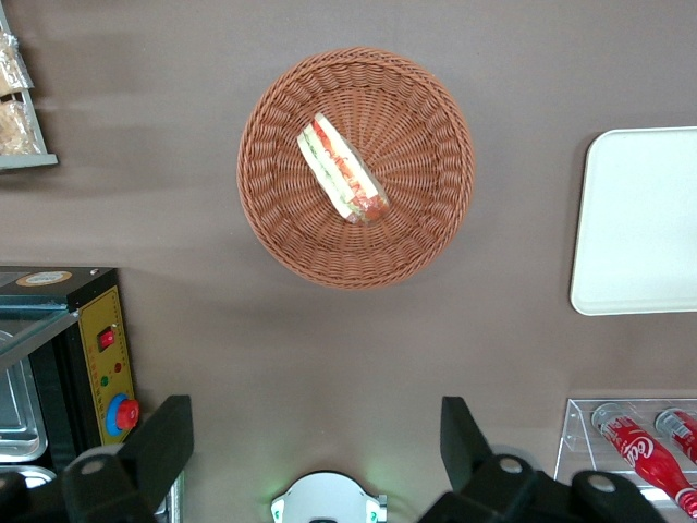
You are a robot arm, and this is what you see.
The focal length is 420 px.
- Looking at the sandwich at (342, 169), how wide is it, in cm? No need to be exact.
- Approx. 5 centimetres.
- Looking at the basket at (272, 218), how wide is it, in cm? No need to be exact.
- Approx. 29 centimetres.
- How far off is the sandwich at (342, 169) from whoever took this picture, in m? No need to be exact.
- Approx. 0.48 metres.
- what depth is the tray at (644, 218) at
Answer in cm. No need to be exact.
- Approx. 59 centimetres.
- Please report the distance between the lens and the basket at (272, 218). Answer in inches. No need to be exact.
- Approx. 22 inches.
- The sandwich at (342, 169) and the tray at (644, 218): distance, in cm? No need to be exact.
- Approx. 44 centimetres.
